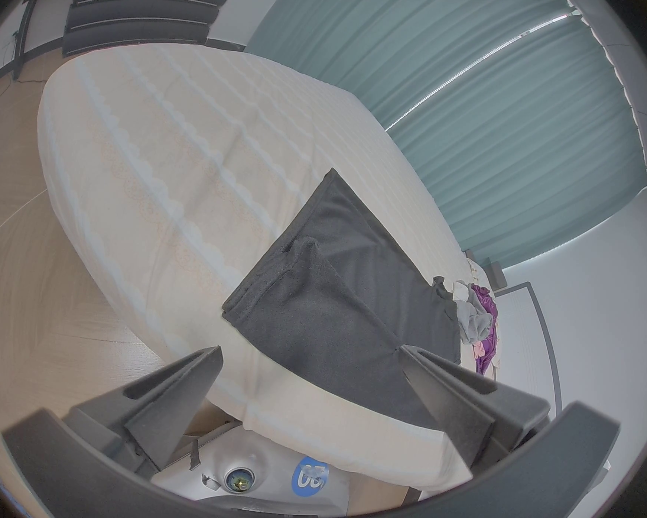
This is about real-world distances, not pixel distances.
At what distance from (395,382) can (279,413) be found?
183 millimetres

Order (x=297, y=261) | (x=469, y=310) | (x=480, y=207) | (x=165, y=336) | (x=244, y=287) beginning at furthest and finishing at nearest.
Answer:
(x=480, y=207) > (x=469, y=310) > (x=297, y=261) > (x=244, y=287) > (x=165, y=336)

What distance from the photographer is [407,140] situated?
4.276 feet

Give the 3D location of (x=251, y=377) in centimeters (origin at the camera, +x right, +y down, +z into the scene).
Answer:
(-6.0, 10.2, 14.2)

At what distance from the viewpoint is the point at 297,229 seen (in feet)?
0.766

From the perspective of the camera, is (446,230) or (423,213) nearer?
(423,213)

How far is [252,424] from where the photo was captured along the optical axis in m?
0.127

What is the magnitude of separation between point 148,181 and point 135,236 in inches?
2.26

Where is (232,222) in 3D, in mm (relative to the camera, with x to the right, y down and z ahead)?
(-91, -36, 179)

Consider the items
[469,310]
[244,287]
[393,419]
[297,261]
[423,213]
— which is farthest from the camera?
[423,213]

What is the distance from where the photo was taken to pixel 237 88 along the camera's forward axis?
26.7cm

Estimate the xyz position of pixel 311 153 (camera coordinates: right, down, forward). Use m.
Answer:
(-0.021, -0.196, 0.330)

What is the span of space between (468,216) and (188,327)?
196.1 centimetres

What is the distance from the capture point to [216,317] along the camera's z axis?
0.461 ft

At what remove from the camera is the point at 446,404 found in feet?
0.181

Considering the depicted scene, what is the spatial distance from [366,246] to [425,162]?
1.471m

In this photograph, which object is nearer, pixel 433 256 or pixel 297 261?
pixel 297 261

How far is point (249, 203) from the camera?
0.201 metres

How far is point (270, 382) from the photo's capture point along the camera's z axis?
0.492 feet

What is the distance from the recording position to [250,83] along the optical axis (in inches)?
11.97

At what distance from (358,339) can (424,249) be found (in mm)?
470

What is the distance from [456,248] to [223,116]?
4.539 ft

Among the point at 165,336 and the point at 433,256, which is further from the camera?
the point at 433,256
